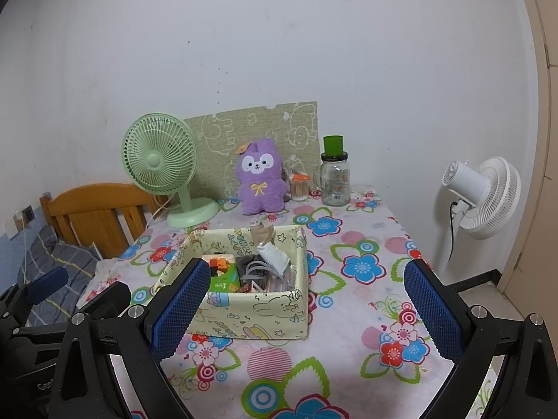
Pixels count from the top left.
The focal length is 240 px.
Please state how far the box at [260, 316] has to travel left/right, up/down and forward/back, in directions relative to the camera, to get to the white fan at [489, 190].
25.2 inches right, 6.1 inches up, 13.4 inches forward.

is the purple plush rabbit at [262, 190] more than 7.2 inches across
No.

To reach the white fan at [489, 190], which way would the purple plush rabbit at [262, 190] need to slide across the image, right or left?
Right.

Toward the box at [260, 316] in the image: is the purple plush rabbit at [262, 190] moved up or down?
Down.

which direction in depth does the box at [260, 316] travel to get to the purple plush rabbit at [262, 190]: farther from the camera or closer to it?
Farther.

